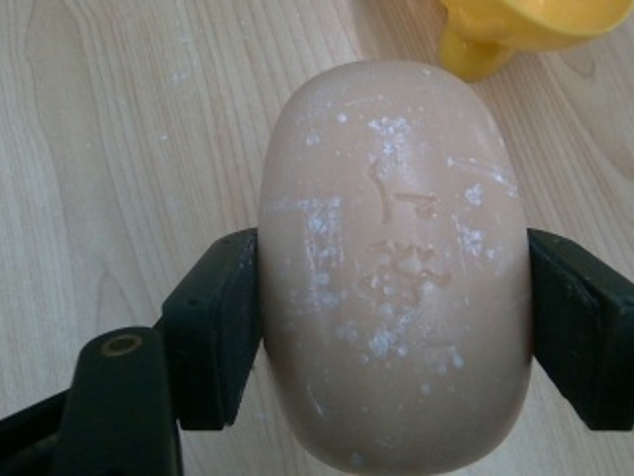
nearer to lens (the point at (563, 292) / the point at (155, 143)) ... The point at (563, 292).
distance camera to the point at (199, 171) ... 7.0 inches.
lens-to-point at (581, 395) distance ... 2.8 inches.
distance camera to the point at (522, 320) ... 3.1 inches.
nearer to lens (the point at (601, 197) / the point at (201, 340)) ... The point at (201, 340).
